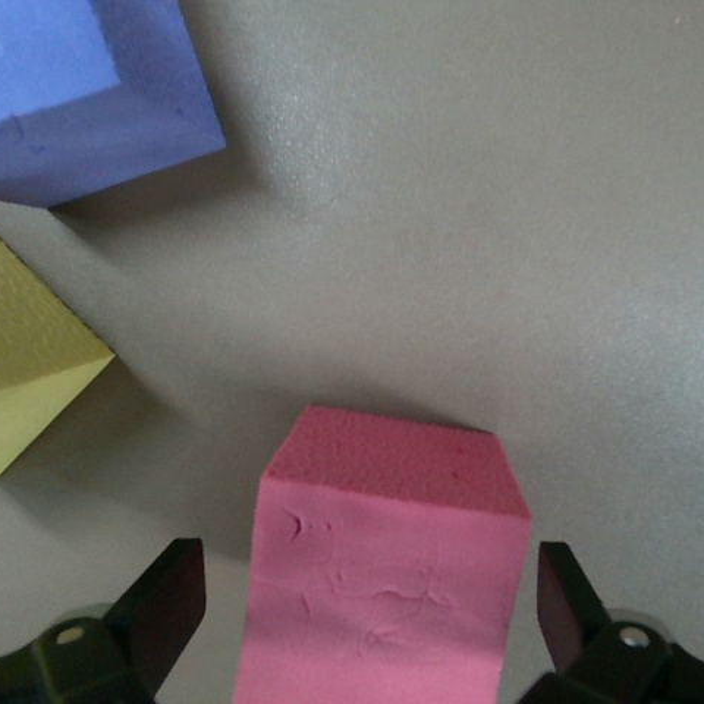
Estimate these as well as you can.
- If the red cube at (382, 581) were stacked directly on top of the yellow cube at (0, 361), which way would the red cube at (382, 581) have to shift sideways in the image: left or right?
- Left
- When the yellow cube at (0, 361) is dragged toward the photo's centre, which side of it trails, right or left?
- Left
